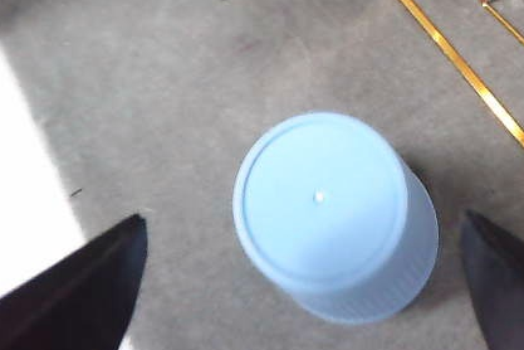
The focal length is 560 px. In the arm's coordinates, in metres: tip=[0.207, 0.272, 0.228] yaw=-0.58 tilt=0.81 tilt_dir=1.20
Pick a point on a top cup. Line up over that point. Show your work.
Top cup: pixel (334, 210)
Going straight down, the gripper lands at: (343, 265)
Gap right in the picture ≈ -0.002 m
Gap up in the picture ≈ 0.016 m
Picture right, in the arm's axes = (cos(yaw), sin(yaw)) = (cos(-0.58), sin(-0.58)) = (0.836, -0.548)
Picture up, in the arm's axes = (-sin(yaw), cos(yaw)) = (0.548, 0.836)
Move = gap right * picture right + gap up * picture up = -0.002 * (0.836, -0.548) + 0.016 * (0.548, 0.836) = (0.007, 0.014) m
New position = tip + move = (0.207, 0.272) + (0.007, 0.014) = (0.214, 0.286) m
Length of the move = sqrt(0.007^2 + 0.014^2) = 0.016 m
Lined up before moving (within 0.02 m)? 0.016 < 0.02, so yes
